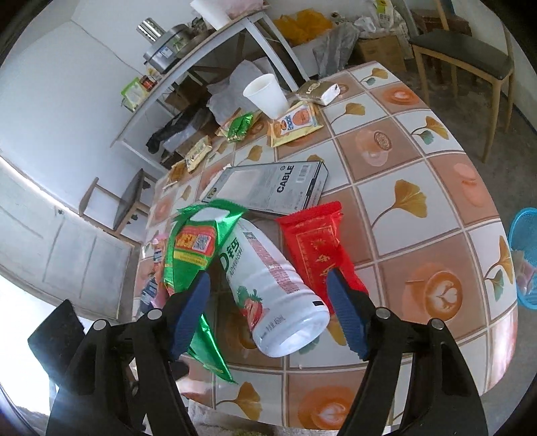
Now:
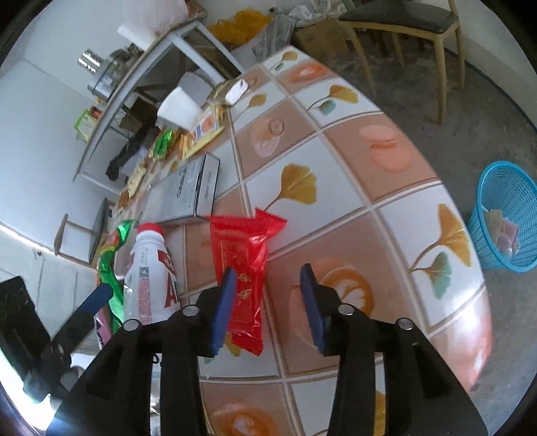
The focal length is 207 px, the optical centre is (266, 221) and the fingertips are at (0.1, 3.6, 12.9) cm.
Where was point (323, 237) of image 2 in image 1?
[432, 245]
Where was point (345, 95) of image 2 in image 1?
[439, 130]
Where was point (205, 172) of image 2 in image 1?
[319, 175]
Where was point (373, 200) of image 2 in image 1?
[465, 224]
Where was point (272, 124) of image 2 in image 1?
[378, 138]
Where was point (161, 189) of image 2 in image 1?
[250, 175]
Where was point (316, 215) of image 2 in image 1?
[426, 227]
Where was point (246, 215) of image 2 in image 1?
[360, 215]
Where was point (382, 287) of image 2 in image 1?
[468, 288]
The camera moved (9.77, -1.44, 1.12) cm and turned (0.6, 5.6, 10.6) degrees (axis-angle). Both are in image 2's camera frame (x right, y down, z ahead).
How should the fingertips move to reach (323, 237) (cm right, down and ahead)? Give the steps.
In image 1: (432, 245)
Lens distortion: too large to triangulate
Depth by eye ≈ 14.8 cm
Right of the camera = (x - centre x) * depth / focal length = (323 - 266) * 14.8 / 207 = 4.1 cm
Down from the camera = (y - centre y) * depth / focal length = (237 - 221) * 14.8 / 207 = 1.1 cm
Offset = (right, down, depth) - fingertips = (4.1, 1.1, 14.8) - (0.1, 3.6, 12.9) = (4.0, -2.5, 1.9) cm
Between the fingers? no
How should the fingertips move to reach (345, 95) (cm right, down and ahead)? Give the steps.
In image 1: (439, 130)
Lens distortion: too large to triangulate
Depth by eye ≈ 19.7 cm
Right of the camera ≈ 9.3 cm
Down from the camera ≈ -14.8 cm
Offset = (right, down, depth) - fingertips = (9.3, -14.8, 19.7) - (0.1, 3.6, 12.9) = (9.2, -18.4, 6.8) cm
Between the fingers? no
